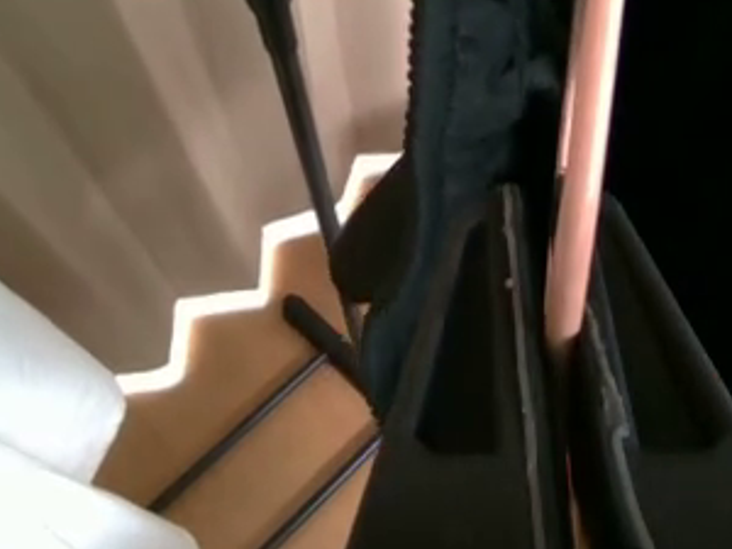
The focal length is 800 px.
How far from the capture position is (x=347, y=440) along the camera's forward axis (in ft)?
4.070

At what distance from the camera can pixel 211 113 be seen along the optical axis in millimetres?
1026

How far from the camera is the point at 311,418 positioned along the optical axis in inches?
49.80

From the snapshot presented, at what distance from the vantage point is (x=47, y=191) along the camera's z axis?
945mm

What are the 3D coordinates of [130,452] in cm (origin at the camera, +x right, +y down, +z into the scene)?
(-35.1, 26.9, 127.1)

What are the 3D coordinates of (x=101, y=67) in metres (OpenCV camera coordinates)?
(-0.275, -0.221, 0.872)

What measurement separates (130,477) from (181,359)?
0.644 ft

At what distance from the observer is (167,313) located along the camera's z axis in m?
1.248

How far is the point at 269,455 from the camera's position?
1245mm

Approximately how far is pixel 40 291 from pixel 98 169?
18.4cm

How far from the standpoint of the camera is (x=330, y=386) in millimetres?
1289

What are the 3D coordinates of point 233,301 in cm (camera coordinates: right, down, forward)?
(-21.1, 4.1, 134.1)

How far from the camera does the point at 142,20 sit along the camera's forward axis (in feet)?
2.838

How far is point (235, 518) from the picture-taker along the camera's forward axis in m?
1.204
